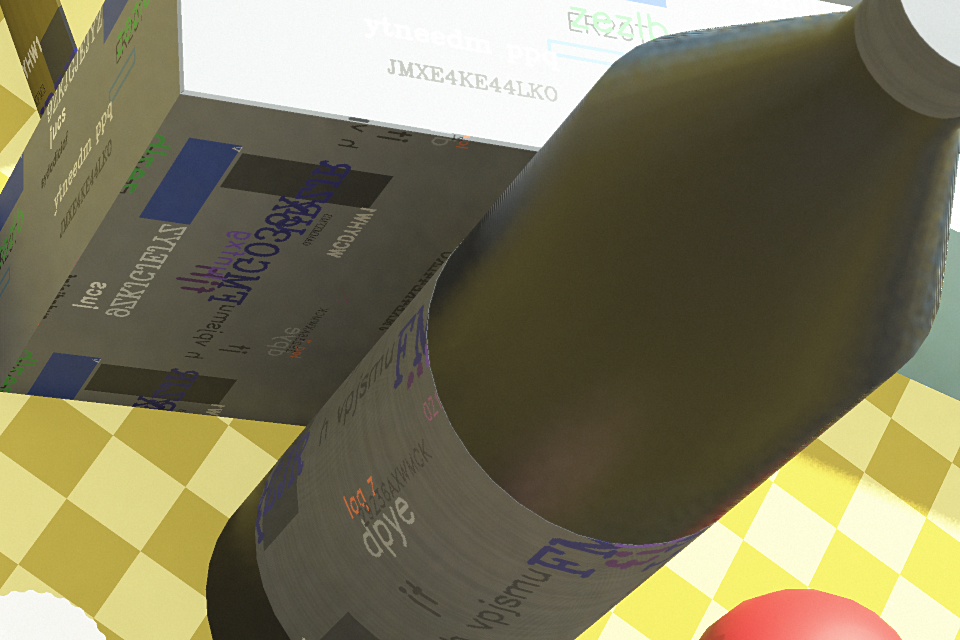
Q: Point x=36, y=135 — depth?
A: 29.1 inches
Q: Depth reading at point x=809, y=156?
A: 20.7 inches
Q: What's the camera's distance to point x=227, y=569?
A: 28.7 inches
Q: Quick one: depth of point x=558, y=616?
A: 25.7 inches
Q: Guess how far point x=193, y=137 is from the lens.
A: 25.0 inches
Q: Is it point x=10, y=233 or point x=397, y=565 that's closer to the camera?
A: Point x=397, y=565
